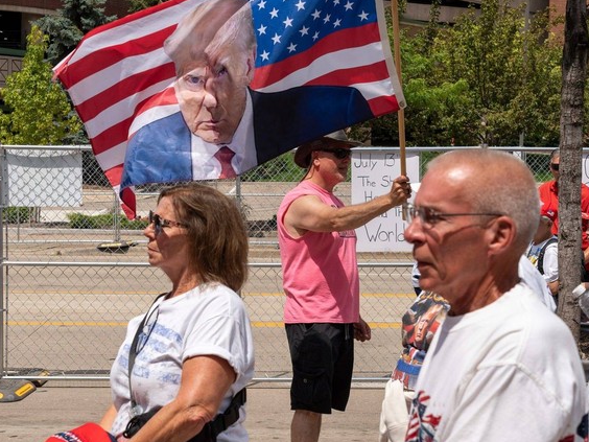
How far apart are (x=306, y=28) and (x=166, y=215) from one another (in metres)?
2.39

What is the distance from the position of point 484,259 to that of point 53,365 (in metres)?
8.31

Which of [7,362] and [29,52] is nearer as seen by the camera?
[7,362]

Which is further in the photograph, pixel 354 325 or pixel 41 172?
pixel 41 172

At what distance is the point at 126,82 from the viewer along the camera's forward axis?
5681 mm

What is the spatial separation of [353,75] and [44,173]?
443 centimetres

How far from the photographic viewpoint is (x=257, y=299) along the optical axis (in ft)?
47.7

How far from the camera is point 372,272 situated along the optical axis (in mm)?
17012

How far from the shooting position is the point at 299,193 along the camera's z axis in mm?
5700

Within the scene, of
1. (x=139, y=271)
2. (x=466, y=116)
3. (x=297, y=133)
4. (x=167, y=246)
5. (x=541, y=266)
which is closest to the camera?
(x=167, y=246)

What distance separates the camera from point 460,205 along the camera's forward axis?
238cm

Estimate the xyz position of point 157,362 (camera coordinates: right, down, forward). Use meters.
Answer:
(-0.45, 0.46, 3.37)

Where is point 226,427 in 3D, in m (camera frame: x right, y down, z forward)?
(-0.23, 0.69, 3.42)

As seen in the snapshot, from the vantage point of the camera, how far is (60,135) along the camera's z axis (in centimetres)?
3064

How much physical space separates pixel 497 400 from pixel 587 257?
216 inches

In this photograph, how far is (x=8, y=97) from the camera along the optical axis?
31.0 metres

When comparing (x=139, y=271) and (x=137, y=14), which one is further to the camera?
(x=139, y=271)

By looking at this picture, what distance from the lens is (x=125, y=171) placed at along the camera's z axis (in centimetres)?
552

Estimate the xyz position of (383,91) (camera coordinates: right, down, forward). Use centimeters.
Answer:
(48, -70, 564)

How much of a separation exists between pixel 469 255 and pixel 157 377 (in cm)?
135

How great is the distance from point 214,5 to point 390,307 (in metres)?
9.02

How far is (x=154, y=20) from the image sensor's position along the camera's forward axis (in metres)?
5.65

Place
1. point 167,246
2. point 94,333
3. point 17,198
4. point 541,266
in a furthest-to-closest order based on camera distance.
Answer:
point 94,333 → point 17,198 → point 541,266 → point 167,246
